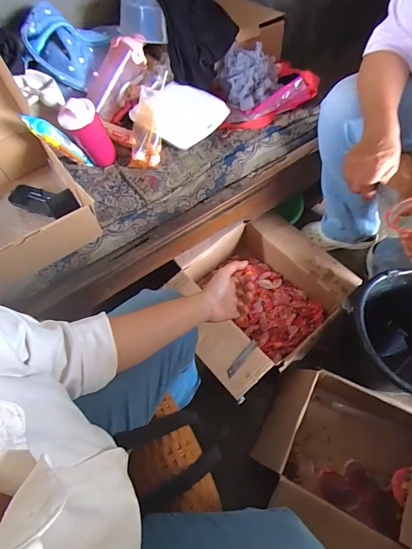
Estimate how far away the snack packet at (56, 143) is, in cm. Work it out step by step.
Opposite edges: (22, 114), (93, 166)
Physical size ≈ 18.5 cm
Size in the image = √((93 − 22)² + (166 − 114)²) = 88 px
Focal length ≈ 330 px
Depth = focal length × physical size / size in the image = 330 × 18.5 / 88 = 69.4 cm
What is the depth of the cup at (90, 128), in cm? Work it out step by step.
Opposite edges: (66, 103), (115, 159)
Physical size ≈ 16.5 cm
Size in the image = √((115 − 66)² + (159 − 103)²) = 74 px
Depth = focal length × physical size / size in the image = 330 × 16.5 / 74 = 73.6 cm
